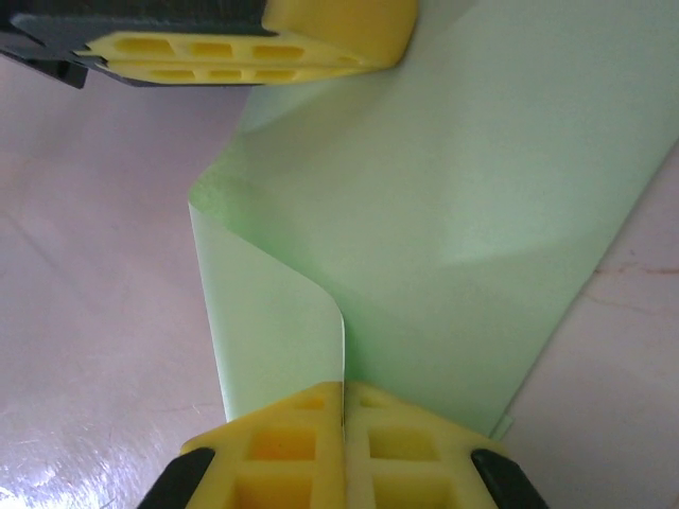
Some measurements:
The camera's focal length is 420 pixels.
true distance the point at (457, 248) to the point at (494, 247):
0.3 inches
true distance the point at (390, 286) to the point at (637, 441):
2.0 inches
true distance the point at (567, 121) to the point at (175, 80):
3.5 inches
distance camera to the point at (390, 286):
3.7 inches
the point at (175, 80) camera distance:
4.0 inches
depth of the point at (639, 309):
2.7 inches
